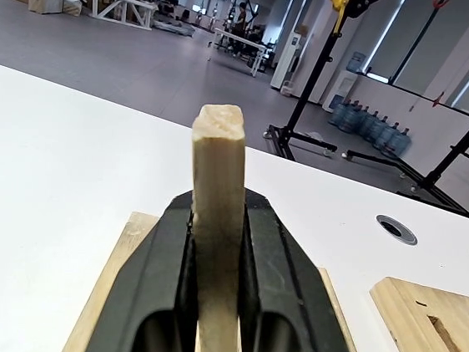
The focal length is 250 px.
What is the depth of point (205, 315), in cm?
7.4
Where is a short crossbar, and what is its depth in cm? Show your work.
Location: (218, 139)
Endpoints: (192, 230), (242, 230)
Size in the image = 242 - 192 = 50 px
Real size ≈ 1.3 cm
Depth = focal length × real size / size in the image = 250 × 1.3 / 50 = 6.5 cm
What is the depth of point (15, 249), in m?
0.173
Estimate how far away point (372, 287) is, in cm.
25.4
